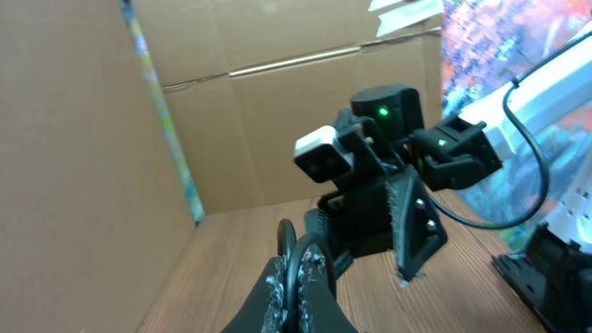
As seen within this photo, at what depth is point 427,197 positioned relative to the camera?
240mm

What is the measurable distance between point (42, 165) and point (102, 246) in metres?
0.189

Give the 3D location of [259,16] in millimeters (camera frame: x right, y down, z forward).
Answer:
(-102, -408, 810)

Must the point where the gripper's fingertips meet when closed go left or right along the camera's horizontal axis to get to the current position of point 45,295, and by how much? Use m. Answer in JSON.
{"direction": "left", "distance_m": 0.387}

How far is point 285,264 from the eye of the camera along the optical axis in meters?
0.086

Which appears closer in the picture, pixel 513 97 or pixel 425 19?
pixel 513 97

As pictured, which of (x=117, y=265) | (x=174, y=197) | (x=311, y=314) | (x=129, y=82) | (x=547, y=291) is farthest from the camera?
(x=174, y=197)

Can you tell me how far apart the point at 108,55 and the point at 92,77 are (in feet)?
0.308

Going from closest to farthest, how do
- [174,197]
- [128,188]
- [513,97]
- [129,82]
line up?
[513,97], [128,188], [129,82], [174,197]

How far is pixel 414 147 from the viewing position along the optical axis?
33.1cm

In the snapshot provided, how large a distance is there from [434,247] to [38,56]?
26.16 inches

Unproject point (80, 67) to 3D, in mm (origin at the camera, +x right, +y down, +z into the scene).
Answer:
(-436, -201, 598)

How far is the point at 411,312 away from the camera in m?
0.541

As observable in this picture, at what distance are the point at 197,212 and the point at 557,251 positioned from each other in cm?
93.0

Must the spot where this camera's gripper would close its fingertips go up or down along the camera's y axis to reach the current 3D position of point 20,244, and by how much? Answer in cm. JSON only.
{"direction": "down", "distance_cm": 8.0}

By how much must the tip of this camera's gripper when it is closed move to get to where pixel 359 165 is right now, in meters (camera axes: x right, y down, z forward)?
(0.057, -0.035, 0.173)

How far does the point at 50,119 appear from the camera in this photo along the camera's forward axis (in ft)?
1.687

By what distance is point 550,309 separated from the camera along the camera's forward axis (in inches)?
17.59

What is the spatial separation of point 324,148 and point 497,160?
0.195 metres

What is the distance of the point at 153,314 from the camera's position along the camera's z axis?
26.13 inches

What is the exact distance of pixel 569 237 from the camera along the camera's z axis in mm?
386

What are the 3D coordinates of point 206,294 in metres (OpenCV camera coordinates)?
(-0.208, 0.295, 0.691)

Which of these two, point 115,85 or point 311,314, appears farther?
point 115,85

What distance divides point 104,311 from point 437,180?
2.046 ft

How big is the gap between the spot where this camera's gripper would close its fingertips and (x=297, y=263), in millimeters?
11

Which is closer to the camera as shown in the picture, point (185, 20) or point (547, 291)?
point (547, 291)

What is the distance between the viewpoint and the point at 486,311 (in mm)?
514
